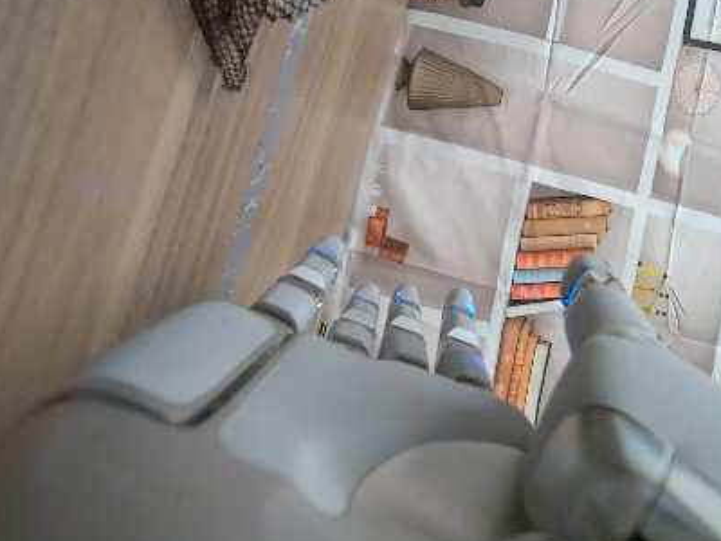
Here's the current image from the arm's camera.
Tell me the distance between pixel [193, 183] and pixel [705, 119]. Use centimetres. Leave out the unit.
58.3

which of pixel [584, 206] and pixel [193, 183] does the camera see from farther away
pixel [584, 206]

how far apart pixel [390, 9] and pixel [559, 4]
Use centimetres. Leave out the unit.
22.8

